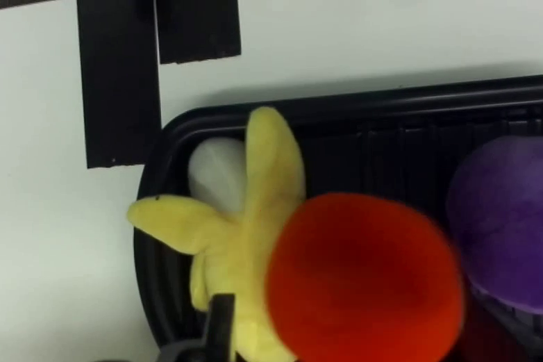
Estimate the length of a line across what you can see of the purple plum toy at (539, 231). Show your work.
True size ≈ 7.1 cm
Edges: (539, 136), (539, 314)
Size in the image = 314 - 136 = 178 px
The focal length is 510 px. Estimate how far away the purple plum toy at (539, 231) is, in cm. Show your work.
Depth = focal length · true size / size in the image = 510 · 7.1 / 178 = 20.3 cm
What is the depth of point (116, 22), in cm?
30.7
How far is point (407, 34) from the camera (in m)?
0.28
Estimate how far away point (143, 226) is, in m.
0.26
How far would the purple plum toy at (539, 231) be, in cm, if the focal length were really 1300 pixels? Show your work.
Depth = focal length · true size / size in the image = 1300 · 7.1 / 178 = 51.9 cm
